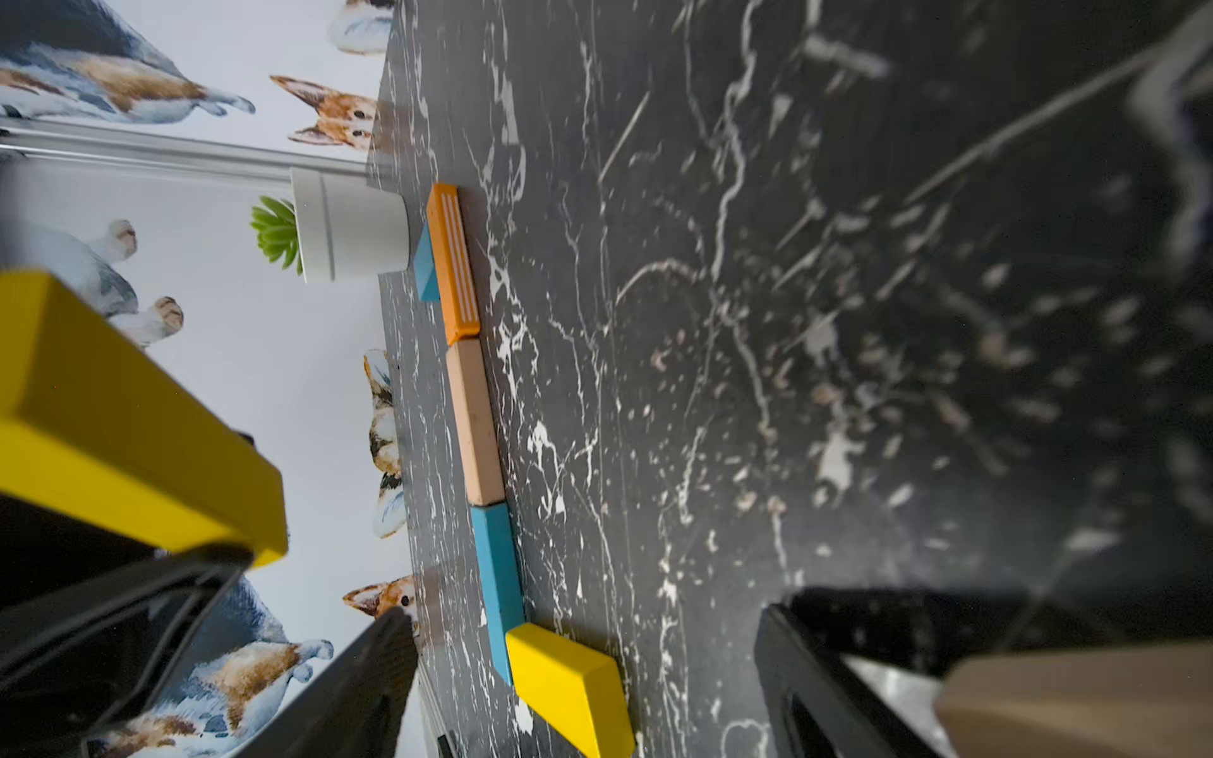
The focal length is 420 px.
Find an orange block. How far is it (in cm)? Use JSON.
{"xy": [452, 264], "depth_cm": 22.8}
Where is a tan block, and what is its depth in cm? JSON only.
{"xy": [465, 361], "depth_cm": 22.8}
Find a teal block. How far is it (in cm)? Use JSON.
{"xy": [490, 519], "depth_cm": 22.2}
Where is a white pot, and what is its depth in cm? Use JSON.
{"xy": [351, 216], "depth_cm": 36.3}
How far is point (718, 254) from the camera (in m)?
0.093
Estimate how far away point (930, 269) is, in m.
0.061
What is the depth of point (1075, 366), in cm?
5.1
